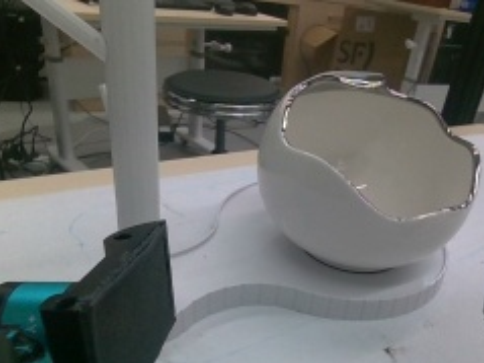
So how far away from us is the white egg-shaped bowl in this picture, in mm? A rough figure will do. Digits only.
=> 326
the white egg-shaped bowl, width
Report lengths in mm. A rough figure will do. Digits only.
=> 122
